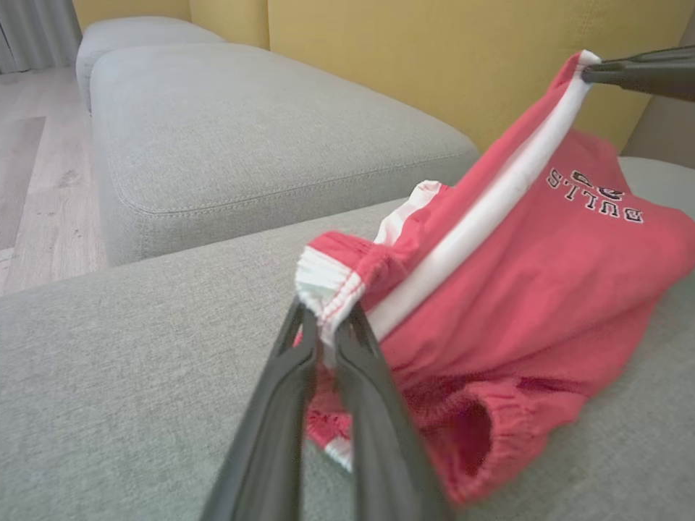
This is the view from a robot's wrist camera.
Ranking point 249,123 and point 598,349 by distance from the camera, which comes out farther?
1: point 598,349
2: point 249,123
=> 2
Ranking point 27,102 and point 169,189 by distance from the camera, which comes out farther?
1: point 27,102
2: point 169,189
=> 1
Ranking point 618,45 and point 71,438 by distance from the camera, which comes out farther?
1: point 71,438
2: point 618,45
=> 2
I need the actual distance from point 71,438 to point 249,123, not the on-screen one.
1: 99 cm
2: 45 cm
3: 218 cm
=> 2
